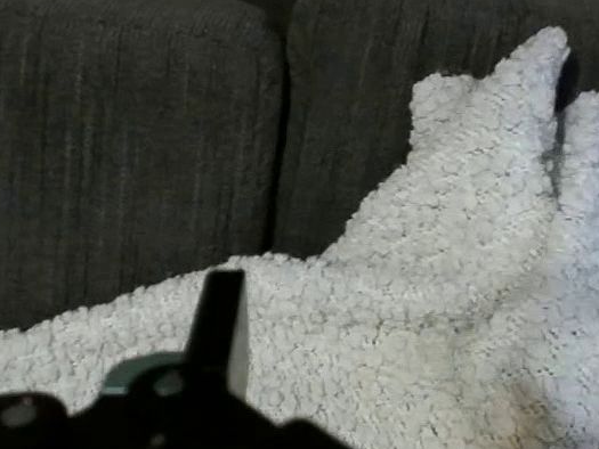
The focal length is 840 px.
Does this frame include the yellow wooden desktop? no
Find the blanket and give the pixel. (x=493, y=165)
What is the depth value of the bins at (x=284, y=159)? not visible
